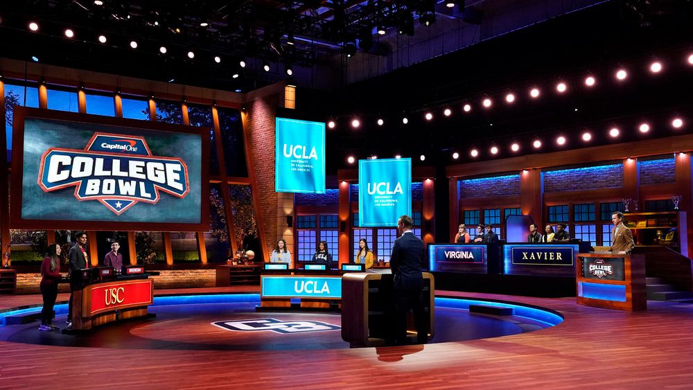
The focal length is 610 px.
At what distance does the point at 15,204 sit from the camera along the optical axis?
1190cm

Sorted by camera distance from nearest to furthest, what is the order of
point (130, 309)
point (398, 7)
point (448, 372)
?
point (448, 372), point (130, 309), point (398, 7)

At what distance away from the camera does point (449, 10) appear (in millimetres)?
13820

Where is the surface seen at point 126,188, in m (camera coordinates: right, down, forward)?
(-4.68, -0.13, 13.07)

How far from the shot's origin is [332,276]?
35.6 feet

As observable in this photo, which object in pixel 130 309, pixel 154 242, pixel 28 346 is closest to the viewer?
pixel 28 346

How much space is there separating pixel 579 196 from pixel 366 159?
528cm

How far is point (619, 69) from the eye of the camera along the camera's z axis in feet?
39.7

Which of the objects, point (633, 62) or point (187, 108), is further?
point (187, 108)

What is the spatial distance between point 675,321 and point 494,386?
4.77m

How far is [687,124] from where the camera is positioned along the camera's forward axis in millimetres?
11875

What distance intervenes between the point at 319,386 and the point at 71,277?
5.27 meters

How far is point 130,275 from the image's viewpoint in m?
9.58

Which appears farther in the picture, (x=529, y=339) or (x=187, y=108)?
(x=187, y=108)

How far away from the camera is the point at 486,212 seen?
16391 mm

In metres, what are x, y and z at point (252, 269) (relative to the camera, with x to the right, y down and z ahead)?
(-2.31, 1.82, 15.09)

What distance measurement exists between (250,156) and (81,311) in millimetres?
8791

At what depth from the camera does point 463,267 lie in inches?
527

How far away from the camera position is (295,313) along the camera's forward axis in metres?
10.3

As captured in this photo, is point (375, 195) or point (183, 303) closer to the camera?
point (183, 303)

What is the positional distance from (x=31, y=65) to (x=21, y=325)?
23.8 ft

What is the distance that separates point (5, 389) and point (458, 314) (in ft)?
24.3

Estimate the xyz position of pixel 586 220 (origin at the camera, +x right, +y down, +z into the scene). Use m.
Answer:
(5.61, 0.60, 14.35)
